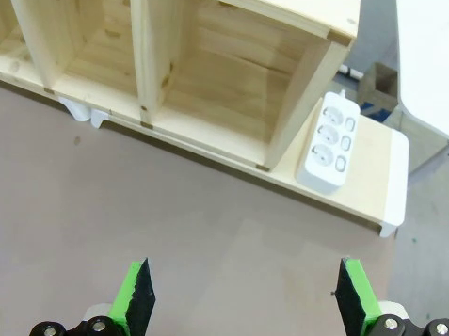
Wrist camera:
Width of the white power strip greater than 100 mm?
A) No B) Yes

A

